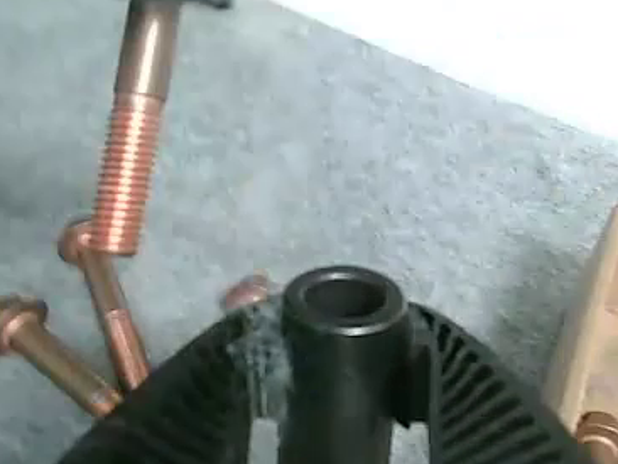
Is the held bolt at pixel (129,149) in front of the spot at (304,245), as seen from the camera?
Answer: yep
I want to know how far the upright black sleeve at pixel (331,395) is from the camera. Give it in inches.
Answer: 4.5 in
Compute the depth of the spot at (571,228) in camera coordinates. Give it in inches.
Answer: 15.0 in
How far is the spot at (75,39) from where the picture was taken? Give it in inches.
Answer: 17.5 in
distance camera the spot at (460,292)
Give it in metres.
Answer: 0.323 m
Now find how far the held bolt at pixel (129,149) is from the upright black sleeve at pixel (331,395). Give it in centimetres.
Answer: 6.2 cm
